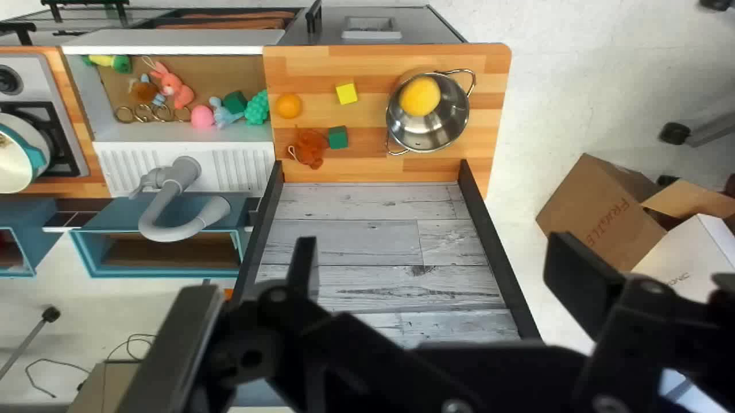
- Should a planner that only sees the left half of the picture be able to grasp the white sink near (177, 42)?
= yes
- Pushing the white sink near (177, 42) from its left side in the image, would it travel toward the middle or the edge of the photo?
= the middle
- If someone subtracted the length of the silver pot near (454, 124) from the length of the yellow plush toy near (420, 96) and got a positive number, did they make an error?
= yes
